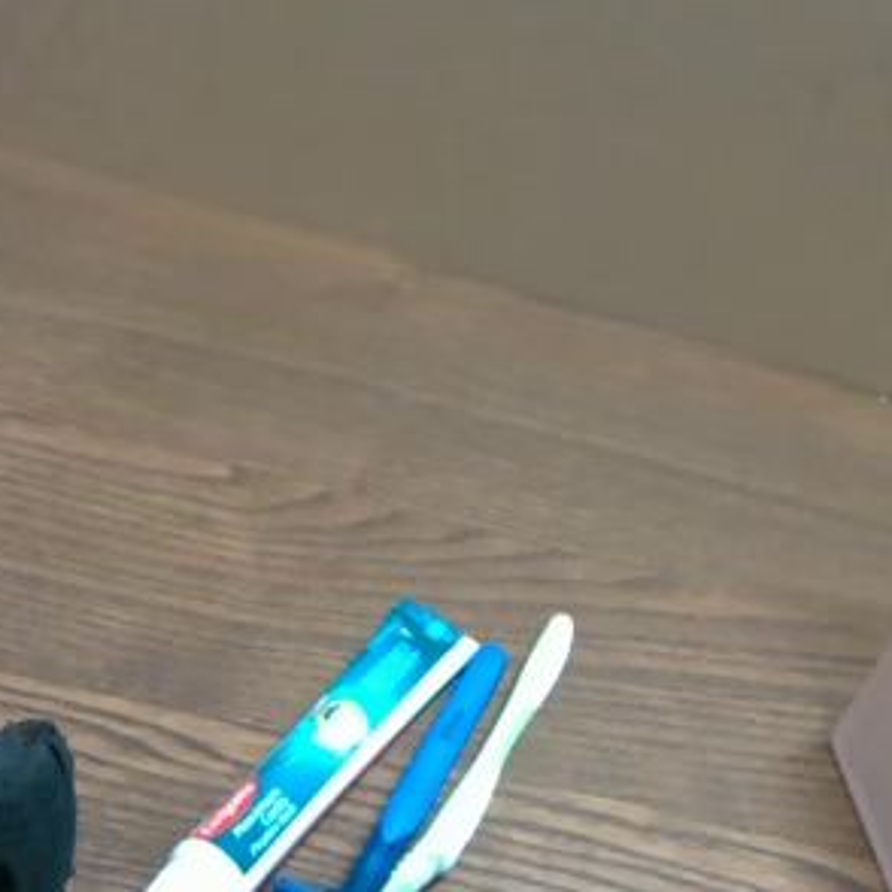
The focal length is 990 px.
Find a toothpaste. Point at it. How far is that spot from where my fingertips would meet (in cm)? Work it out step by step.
Where the fingertips would meet: at (554, 774), depth ~ 9.5 cm
Toothpaste: at (417, 653), depth ~ 31.7 cm
Forward = object depth - fingertip depth = 31.7 - 9.5 = 22.2 cm
Right of the fingertips ~ -4.6 cm
Down from the fingertips ~ 4.0 cm
Straight-line distance = sqrt(forward**2 + right**2 + down**2) = sqrt(22.2**2 + (-4.6)**2 + 4.0**2) = 23.0 cm
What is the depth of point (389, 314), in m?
0.535
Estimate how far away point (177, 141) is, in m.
0.566
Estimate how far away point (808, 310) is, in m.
0.615
